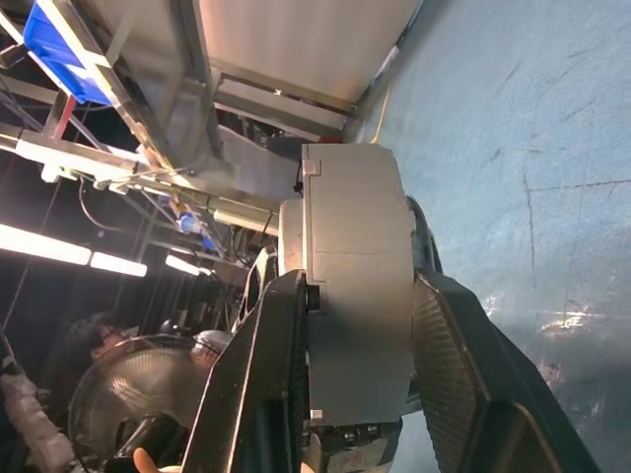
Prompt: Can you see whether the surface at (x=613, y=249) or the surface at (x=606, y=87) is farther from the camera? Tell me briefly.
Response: The surface at (x=606, y=87), by depth.

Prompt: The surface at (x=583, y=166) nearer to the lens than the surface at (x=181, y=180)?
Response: Yes

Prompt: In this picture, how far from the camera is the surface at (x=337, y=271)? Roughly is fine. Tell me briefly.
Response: 4 inches or so.

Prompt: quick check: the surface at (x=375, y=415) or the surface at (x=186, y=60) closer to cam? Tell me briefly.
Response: Should be the surface at (x=375, y=415).

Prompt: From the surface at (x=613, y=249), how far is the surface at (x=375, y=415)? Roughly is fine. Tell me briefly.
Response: Around 7 inches.

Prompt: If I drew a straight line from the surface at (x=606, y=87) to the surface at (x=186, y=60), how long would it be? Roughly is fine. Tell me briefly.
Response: Straight line: 35 inches.

